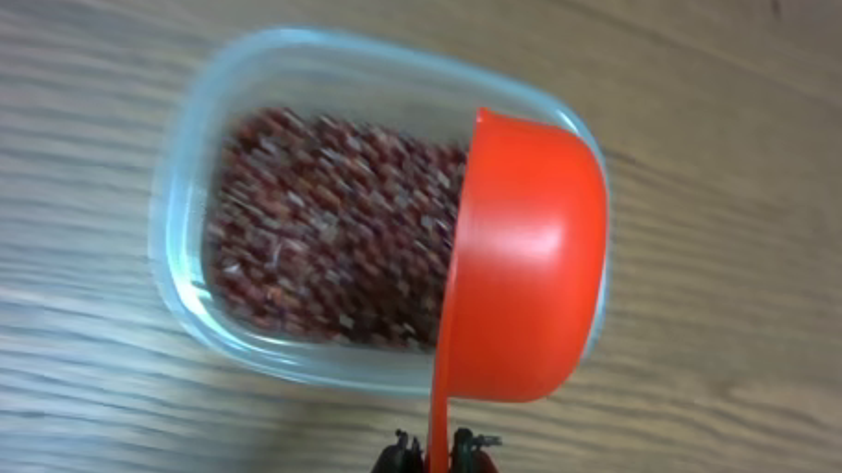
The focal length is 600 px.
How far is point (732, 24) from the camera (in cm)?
38.8
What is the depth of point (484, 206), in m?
0.10
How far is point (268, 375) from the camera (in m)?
0.25
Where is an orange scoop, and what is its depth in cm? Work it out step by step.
Location: (534, 207)
Edge pixels: (445, 291), (593, 316)
Size in the image = √((593 - 445)² + (316 - 291)²) = 150 px
Actual size ≈ 2.8 cm
Distance from the camera = focal length × actual size / size in the image = 600 × 2.8 / 150 = 11.2 cm
